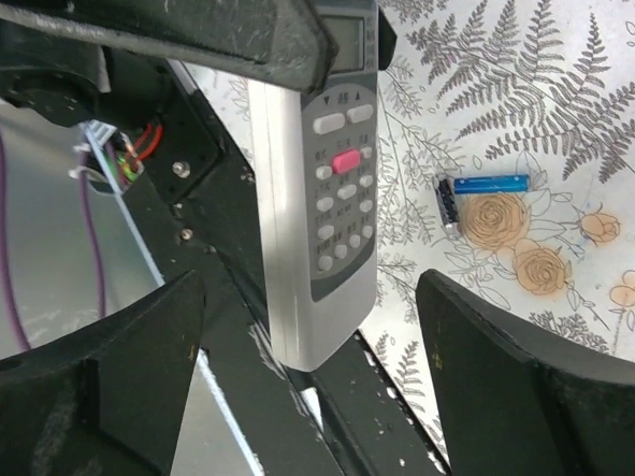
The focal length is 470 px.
How far in the gripper's pointing direction does the white remote control lie beyond the fingertips, in centimeters? Approx. 1.9 centimetres.
right shift needed to reach the blue battery at pixel (508, 183)? Yes or no? Yes.
In the approach direction, what's the distance between the fingertips and the blue battery at pixel (508, 183), in centimeters? Approx. 11.1 centimetres.
How much lateral travel brings the tool tip in line with the white remote control, in centimeters? Right by 0.1 centimetres.
